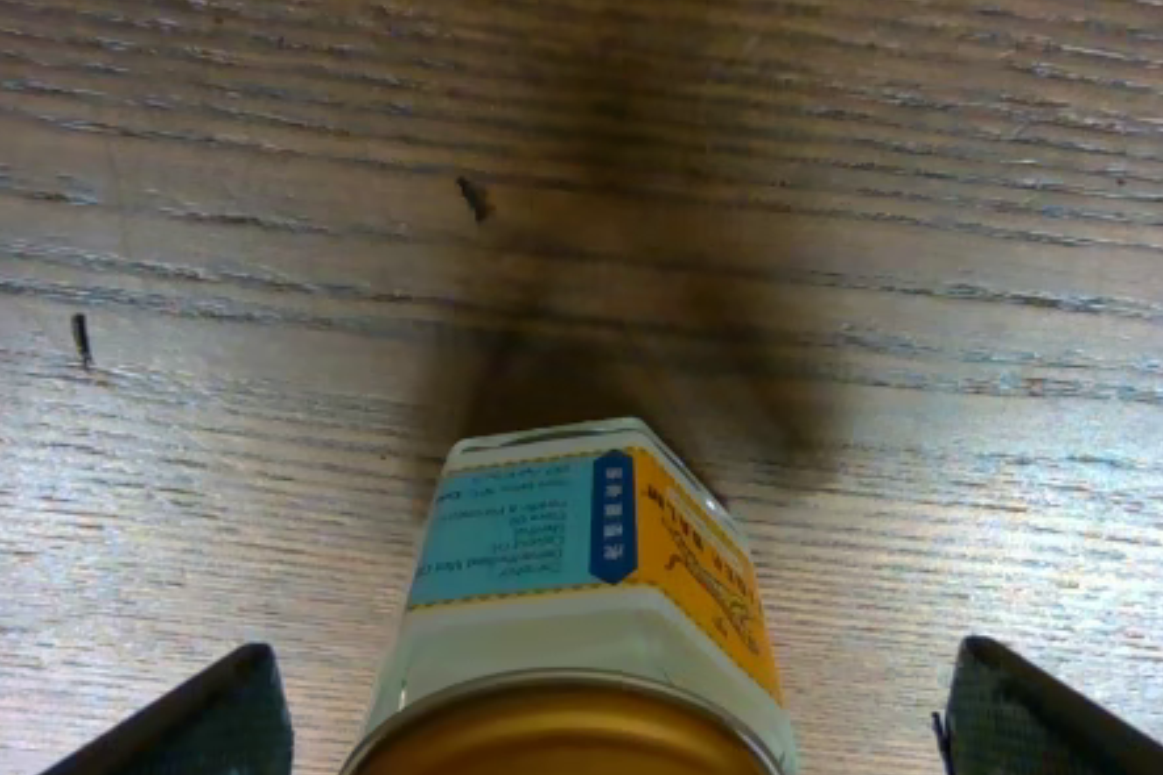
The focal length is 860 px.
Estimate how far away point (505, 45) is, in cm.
8.4
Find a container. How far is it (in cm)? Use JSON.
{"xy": [578, 723], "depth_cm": 6.4}
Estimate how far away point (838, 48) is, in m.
0.08
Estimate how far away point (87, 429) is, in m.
0.10
